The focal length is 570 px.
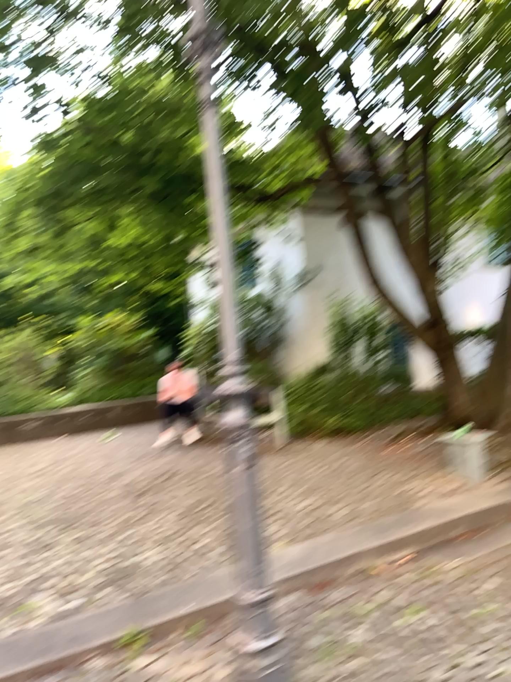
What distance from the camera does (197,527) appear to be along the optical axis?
13.6 ft

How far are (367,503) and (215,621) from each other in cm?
203

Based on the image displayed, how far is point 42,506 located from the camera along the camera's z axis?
4977 millimetres

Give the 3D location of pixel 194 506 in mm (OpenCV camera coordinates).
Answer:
(-491, 1411, 4664)

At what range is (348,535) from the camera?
3.91 meters

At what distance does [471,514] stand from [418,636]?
1.99 meters

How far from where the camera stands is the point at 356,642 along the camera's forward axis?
263 centimetres

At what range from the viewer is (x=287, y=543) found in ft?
12.5

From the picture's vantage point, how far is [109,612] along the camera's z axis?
290 centimetres

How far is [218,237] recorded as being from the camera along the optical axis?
219 cm

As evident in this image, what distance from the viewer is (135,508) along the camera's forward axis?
470cm

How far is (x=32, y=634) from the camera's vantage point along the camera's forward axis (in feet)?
8.83

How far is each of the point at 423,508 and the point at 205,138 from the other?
3437mm

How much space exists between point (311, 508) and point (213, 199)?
310cm

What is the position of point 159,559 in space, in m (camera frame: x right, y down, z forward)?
(-0.59, 1.41, 3.57)

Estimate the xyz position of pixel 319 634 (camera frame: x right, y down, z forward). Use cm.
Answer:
(31, 143, 272)
